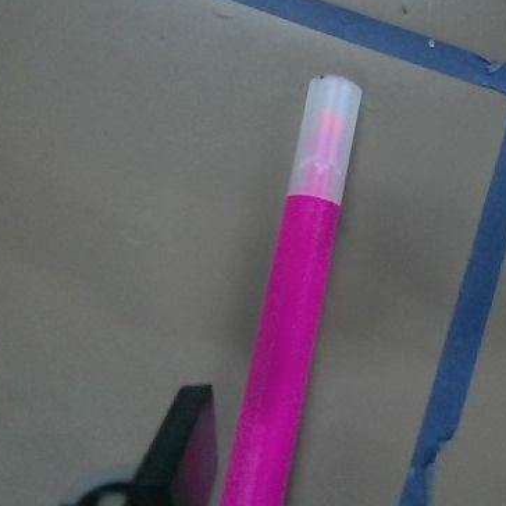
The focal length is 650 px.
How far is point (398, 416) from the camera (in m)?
0.177
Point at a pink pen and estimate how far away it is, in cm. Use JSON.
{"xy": [262, 453], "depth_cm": 16.3}
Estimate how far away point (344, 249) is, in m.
0.185
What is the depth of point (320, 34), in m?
0.199
